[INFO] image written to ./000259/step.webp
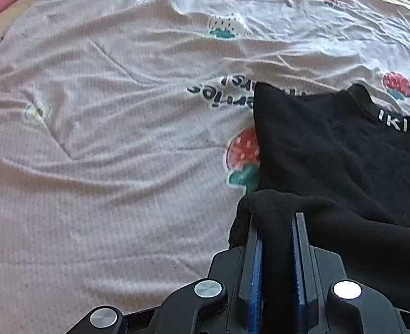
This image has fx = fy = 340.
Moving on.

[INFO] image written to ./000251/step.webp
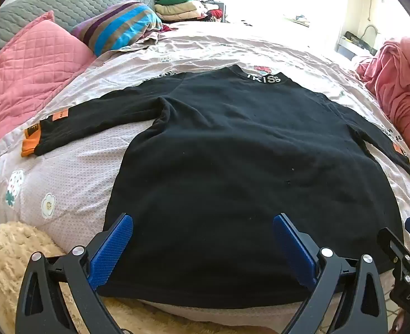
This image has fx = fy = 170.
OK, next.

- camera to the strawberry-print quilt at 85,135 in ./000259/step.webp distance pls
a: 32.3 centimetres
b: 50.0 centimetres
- a
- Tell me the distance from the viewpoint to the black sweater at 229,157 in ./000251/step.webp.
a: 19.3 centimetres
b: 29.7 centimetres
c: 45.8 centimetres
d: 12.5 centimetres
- a
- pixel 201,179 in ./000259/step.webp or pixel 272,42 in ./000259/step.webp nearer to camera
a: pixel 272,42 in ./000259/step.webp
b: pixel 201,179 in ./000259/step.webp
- b
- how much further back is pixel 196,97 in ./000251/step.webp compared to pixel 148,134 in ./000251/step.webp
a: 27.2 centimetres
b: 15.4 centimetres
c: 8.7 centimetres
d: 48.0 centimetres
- c
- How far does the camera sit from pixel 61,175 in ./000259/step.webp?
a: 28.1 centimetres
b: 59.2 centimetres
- a
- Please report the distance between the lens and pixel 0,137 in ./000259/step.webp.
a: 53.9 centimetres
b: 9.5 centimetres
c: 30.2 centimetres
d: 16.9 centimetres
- c
